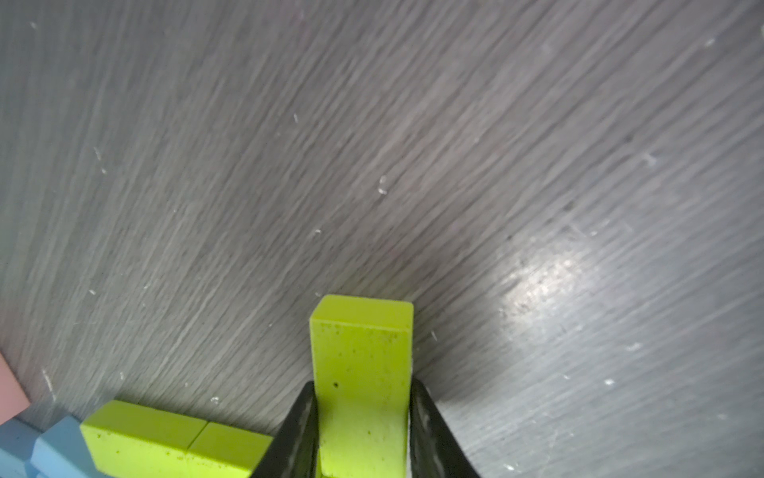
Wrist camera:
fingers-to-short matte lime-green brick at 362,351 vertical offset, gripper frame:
1.1 inches up.
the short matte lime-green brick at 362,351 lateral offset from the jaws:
0.1 inches left.
